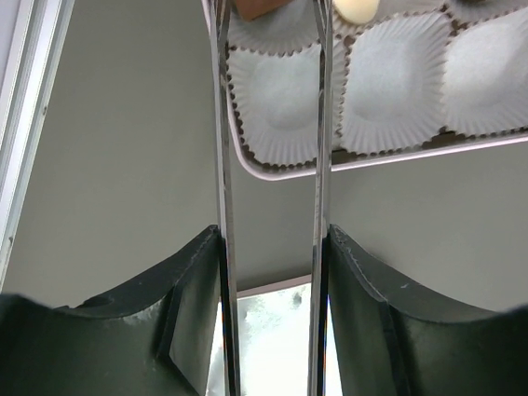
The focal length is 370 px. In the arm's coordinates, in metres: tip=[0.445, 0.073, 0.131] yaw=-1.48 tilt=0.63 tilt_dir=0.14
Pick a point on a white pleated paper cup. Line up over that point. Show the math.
White pleated paper cup: pixel (391, 112)
Where the gripper would land: (280, 177)
Gap right in the image ~ 0.070 m
Gap up in the image ~ 0.045 m
Image right, in the arm's axes = (cos(yaw), sin(yaw)) = (cos(-1.48), sin(-1.48)) = (0.091, -0.996)
Image up, in the arm's axes = (-sin(yaw), cos(yaw)) = (0.996, 0.091)
Move = gap right * image right + gap up * image up = 0.070 * (0.091, -0.996) + 0.045 * (0.996, 0.091) = (0.051, -0.066) m
New position = tip + move = (0.445, 0.073) + (0.051, -0.066) = (0.496, 0.007) m
Length of the move = sqrt(0.051**2 + (-0.066)**2) = 0.083 m
Lined up already (within 0.02 m)? 0.083 >= 0.02, so no
